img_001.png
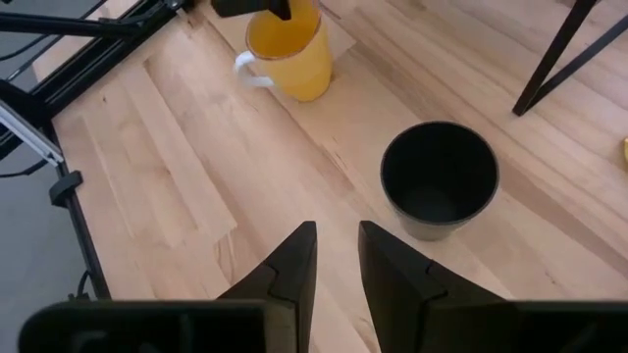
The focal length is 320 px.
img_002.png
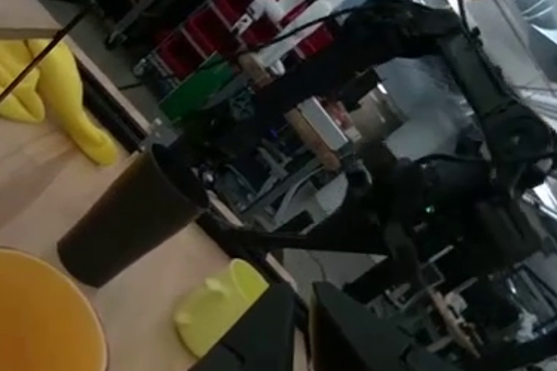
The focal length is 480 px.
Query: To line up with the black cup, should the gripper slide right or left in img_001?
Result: Right.
